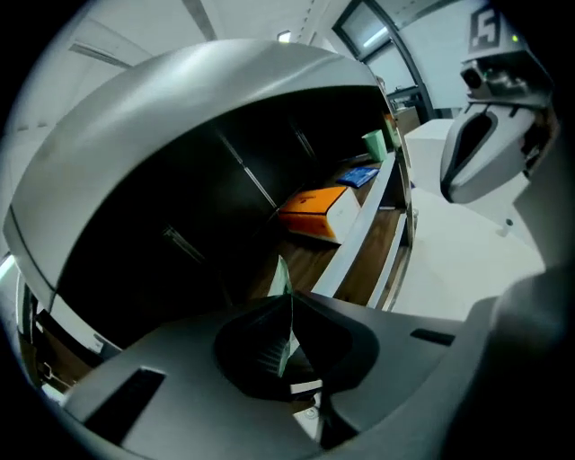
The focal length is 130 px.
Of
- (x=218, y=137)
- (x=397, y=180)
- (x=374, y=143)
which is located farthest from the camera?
(x=397, y=180)

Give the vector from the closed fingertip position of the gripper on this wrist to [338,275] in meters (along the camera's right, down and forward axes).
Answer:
(0.070, 0.022, 0.095)

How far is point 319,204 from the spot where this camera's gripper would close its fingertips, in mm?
158

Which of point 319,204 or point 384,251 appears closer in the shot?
point 319,204

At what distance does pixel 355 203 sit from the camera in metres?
0.241

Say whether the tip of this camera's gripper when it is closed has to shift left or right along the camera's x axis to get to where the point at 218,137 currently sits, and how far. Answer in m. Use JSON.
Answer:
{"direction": "left", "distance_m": 0.275}

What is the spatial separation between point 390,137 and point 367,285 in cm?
54.1

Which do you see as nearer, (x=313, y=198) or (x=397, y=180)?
(x=313, y=198)

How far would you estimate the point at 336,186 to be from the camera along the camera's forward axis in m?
0.420

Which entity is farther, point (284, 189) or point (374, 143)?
point (284, 189)

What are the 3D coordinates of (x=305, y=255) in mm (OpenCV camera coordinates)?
(31, 54, 267)

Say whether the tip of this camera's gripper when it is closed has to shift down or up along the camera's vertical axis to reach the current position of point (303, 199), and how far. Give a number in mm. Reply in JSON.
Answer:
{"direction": "up", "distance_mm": 116}

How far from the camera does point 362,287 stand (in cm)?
41.8

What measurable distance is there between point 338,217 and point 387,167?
30.6cm

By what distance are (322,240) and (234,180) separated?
40.6 cm

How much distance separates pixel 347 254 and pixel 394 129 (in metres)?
0.496

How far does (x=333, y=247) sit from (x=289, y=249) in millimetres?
110

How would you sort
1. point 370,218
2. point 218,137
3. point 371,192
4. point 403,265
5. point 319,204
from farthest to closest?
point 403,265 → point 218,137 → point 371,192 → point 370,218 → point 319,204

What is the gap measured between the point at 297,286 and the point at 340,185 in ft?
1.100

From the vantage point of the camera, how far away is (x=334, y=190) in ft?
0.770

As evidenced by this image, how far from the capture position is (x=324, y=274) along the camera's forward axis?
206 millimetres

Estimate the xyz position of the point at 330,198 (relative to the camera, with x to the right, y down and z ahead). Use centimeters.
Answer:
(6.9, -5.2, 22.2)

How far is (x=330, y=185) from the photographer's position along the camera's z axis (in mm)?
451

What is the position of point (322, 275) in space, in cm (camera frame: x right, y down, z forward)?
(5.2, 7.4, 20.6)

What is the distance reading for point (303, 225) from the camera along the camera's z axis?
268 millimetres

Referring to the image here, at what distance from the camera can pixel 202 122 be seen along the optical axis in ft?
0.202

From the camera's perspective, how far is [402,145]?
37.1cm
